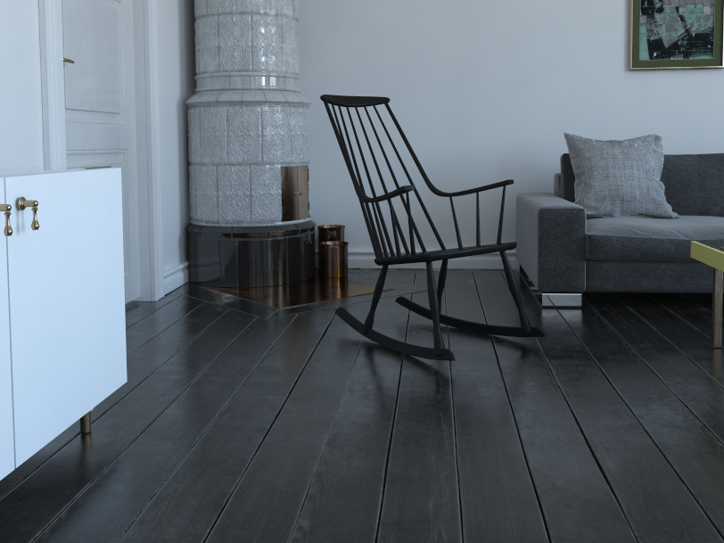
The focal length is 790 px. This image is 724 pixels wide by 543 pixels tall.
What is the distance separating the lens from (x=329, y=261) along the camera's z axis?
4617 millimetres

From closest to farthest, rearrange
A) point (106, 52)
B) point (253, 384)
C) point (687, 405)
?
1. point (687, 405)
2. point (253, 384)
3. point (106, 52)

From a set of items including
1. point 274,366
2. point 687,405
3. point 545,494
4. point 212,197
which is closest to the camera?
point 545,494

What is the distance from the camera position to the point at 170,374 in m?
2.78

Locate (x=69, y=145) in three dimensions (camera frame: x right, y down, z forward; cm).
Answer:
(-120, -51, 319)

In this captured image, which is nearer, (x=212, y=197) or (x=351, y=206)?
(x=212, y=197)

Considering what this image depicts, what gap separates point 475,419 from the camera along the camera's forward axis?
2.30m

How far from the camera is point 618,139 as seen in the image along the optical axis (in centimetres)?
471

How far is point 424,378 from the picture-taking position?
2.70 meters

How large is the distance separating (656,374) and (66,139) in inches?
95.1

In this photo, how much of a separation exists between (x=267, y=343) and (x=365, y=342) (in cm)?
39

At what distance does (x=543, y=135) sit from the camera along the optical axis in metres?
4.75

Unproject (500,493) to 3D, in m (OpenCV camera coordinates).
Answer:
(0.31, 0.50, 1.84)

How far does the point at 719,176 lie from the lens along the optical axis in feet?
14.1

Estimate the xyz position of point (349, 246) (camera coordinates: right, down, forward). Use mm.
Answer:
(-76, -160, 4974)

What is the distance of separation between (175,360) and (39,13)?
1359 millimetres

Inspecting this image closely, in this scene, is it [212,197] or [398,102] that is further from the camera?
[398,102]

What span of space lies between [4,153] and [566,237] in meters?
2.43

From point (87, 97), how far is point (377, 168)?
1286mm

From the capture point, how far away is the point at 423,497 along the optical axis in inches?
71.7

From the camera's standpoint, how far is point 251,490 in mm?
1869

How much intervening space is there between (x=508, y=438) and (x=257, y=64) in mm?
2788

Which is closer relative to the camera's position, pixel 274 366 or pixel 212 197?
pixel 274 366
